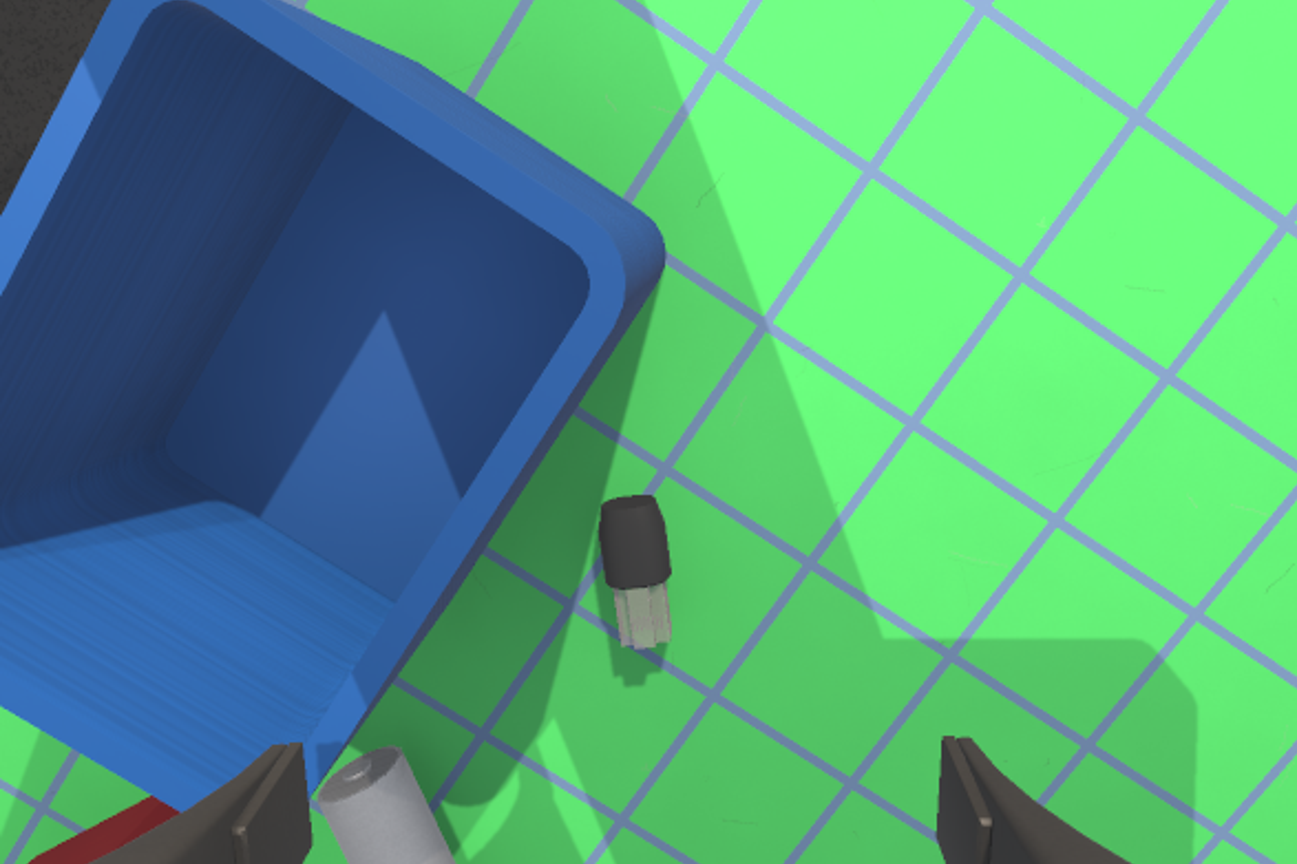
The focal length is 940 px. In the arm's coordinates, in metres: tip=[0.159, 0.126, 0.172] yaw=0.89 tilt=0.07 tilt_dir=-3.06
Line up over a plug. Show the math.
Plug: pixel (637, 569)
Where the gripper would land: (667, 566)
Gap right in the picture: about -0.006 m
Gap up in the picture: about 0.004 m
Picture right, in the arm's axes = (cos(yaw), sin(yaw)) = (cos(0.89), sin(0.89)) = (0.629, 0.777)
Picture up, in the arm's axes = (-sin(yaw), cos(yaw)) = (-0.777, 0.629)
Move = gap right * picture right + gap up * picture up = -0.006 * (0.629, 0.777) + 0.004 * (-0.777, 0.629) = (-0.007, -0.002) m
Goal = tip + move = (0.159, 0.126) + (-0.007, -0.002) = (0.152, 0.124) m
Distance to move = sqrt((-0.007)^2 + (-0.002)^2) = 0.007 m
Lined up already (within 0.02 m)? 0.007 < 0.02, so yes
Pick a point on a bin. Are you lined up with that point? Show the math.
Bin: pixel (272, 374)
Where the gripper would land: (667, 566)
Gap right in the picture: about -0.090 m
Gap up in the picture: about 0.048 m
Picture right, in the arm's axes = (cos(yaw), sin(yaw)) = (cos(0.89), sin(0.89)) = (0.629, 0.777)
Picture up, in the arm's axes = (-sin(yaw), cos(yaw)) = (-0.777, 0.629)
Move = gap right * picture right + gap up * picture up = -0.090 * (0.629, 0.777) + 0.048 * (-0.777, 0.629) = (-0.094, -0.040) m
Goal = tip + move = (0.159, 0.126) + (-0.094, -0.040) = (0.065, 0.086) m
Distance to move = sqrt((-0.094)^2 + (-0.040)^2) = 0.102 m
Lined up (within 0.02 m)? 0.102 >= 0.02, so no
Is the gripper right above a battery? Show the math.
Battery: pixel (389, 829)
Where the gripper would land: (667, 566)
Gap right in the picture: about -0.064 m
Gap up in the picture: about -0.057 m
Picture right, in the arm's axes = (cos(yaw), sin(yaw)) = (cos(0.89), sin(0.89)) = (0.629, 0.777)
Picture up, in the arm's axes = (-sin(yaw), cos(yaw)) = (-0.777, 0.629)
Move = gap right * picture right + gap up * picture up = -0.064 * (0.629, 0.777) + (-0.057) * (-0.777, 0.629) = (0.004, -0.086) m
Goal = tip + move = (0.159, 0.126) + (0.004, -0.086) = (0.163, 0.040) m
Distance to move = sqrt(0.004^2 + (-0.086)^2) = 0.086 m
Lined up (within 0.02 m)? 0.086 >= 0.02, so no
